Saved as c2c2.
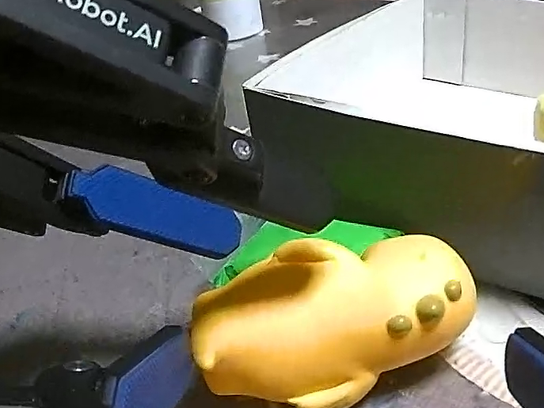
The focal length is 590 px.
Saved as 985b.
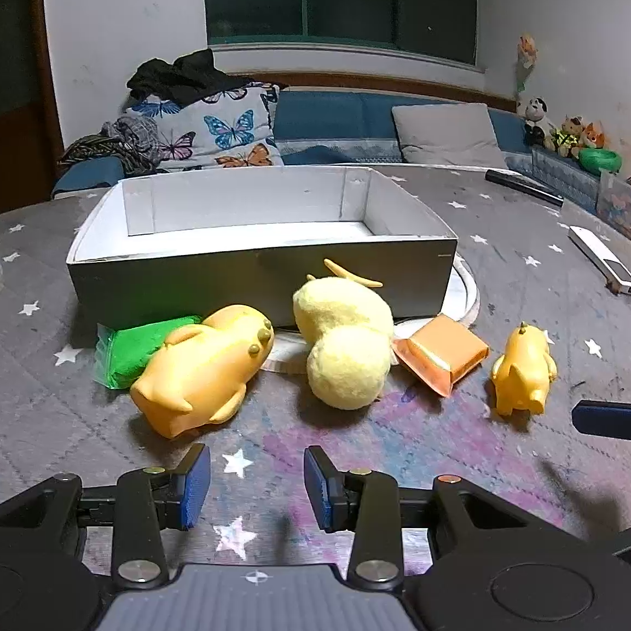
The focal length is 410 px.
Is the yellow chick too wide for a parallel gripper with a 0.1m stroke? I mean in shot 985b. no
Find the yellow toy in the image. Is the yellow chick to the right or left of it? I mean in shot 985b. right
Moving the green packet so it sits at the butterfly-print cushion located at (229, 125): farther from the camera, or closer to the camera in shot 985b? farther
